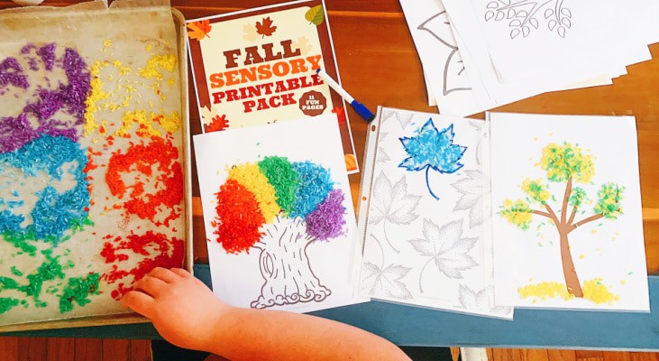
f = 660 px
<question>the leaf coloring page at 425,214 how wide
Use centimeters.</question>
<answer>17.6 centimeters, roughly.</answer>
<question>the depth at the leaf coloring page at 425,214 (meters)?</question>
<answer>0.938 meters.</answer>
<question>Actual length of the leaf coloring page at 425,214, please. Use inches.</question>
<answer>About 11.0 inches, I think.</answer>
